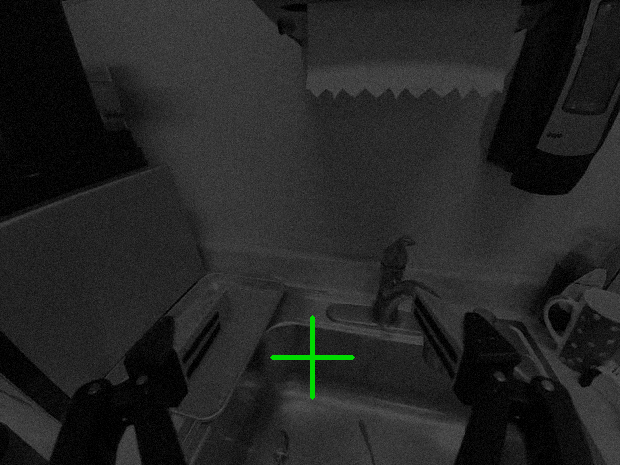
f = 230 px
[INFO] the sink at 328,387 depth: 572 mm.
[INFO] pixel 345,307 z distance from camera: 559 mm.
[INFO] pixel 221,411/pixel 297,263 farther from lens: Pixel 297,263.
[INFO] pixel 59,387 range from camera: 323 mm.
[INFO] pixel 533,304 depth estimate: 524 mm.
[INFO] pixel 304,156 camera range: 487 mm.
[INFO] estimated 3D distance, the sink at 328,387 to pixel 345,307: 206 mm.
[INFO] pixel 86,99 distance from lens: 345 mm.
